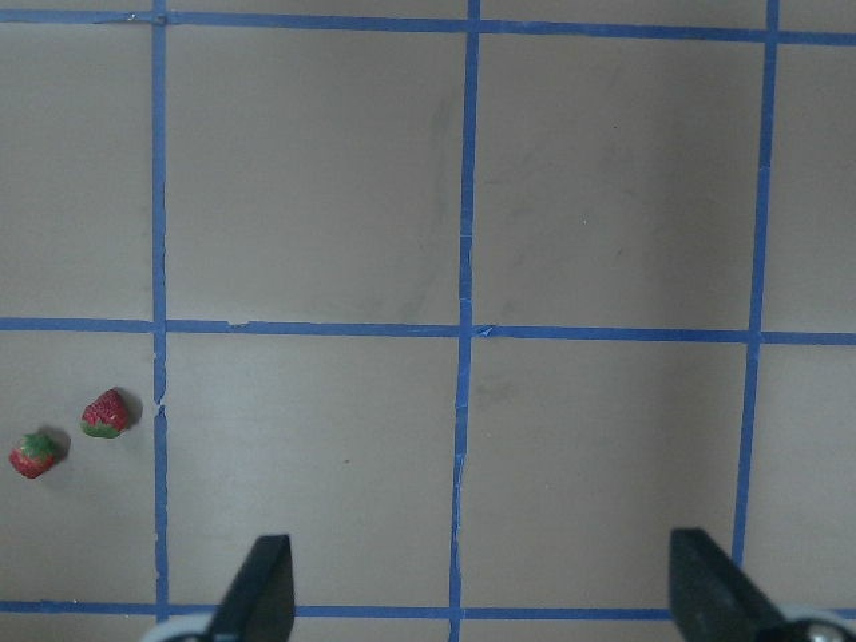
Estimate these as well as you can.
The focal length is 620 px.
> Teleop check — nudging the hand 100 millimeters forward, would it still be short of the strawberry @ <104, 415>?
Yep.
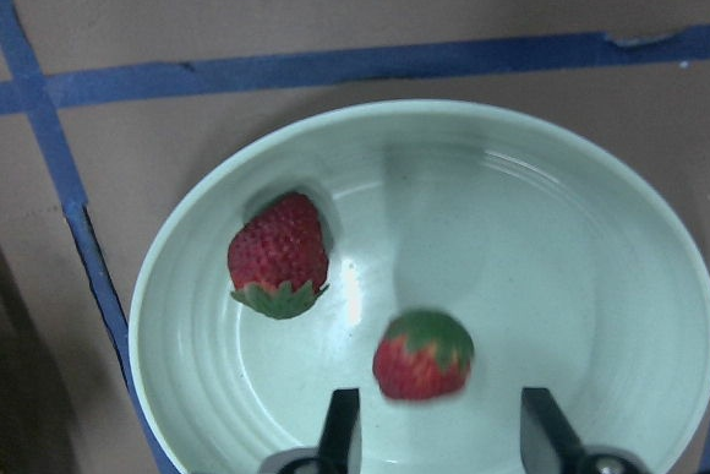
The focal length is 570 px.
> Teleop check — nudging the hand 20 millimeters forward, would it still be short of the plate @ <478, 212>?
Yep.
